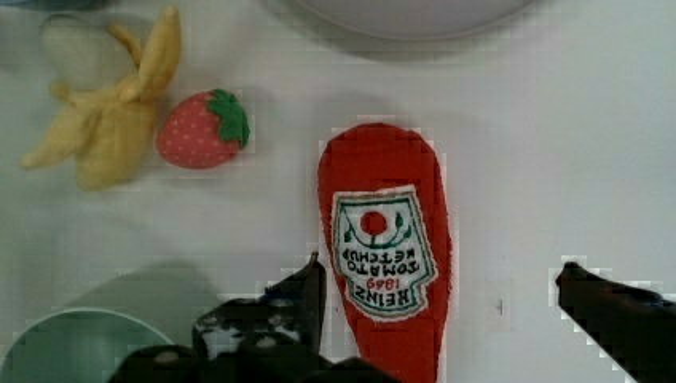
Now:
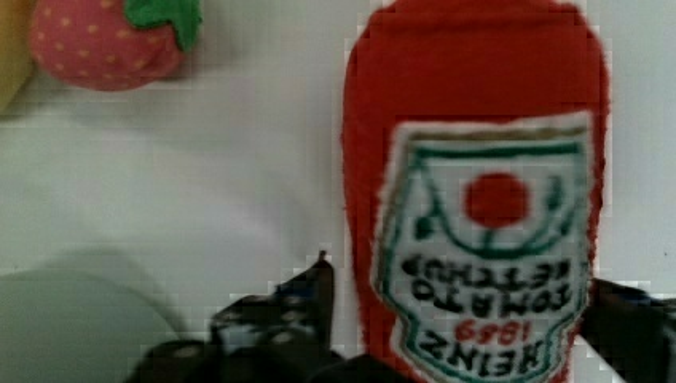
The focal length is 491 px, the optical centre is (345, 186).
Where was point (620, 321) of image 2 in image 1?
on the gripper
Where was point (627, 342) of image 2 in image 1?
on the gripper
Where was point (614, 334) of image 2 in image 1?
on the gripper
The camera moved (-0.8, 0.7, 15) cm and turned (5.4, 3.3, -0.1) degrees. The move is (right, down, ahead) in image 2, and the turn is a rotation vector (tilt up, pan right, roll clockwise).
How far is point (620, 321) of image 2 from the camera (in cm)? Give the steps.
Match in image 1: it moves with the camera, so can't triangulate
Estimated depth ≈ 13.1 cm
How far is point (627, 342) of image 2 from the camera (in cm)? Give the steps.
Match in image 1: it moves with the camera, so can't triangulate
Estimated depth ≈ 12.8 cm
